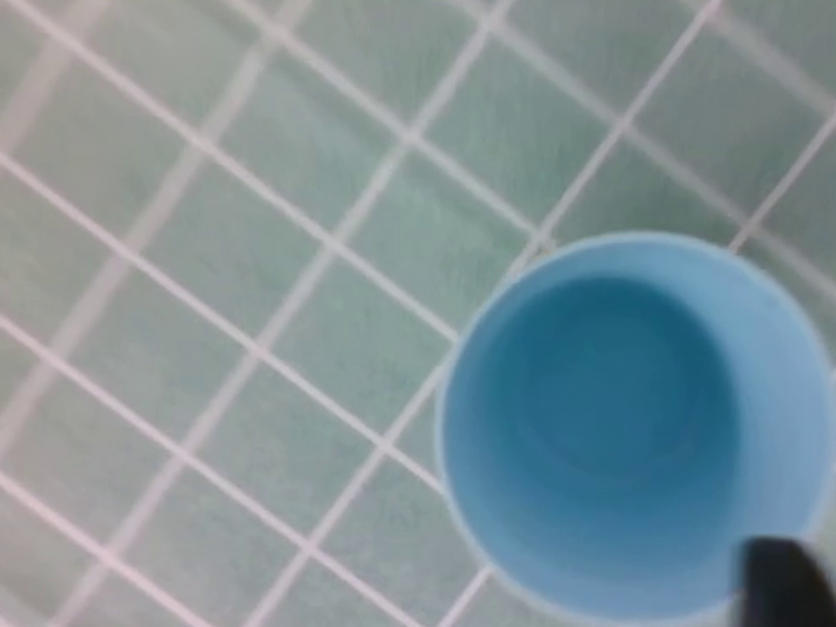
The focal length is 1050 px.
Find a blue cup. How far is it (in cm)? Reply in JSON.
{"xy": [638, 422], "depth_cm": 31.3}
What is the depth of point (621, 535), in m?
0.265
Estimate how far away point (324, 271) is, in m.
0.319
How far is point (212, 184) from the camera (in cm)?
31.7
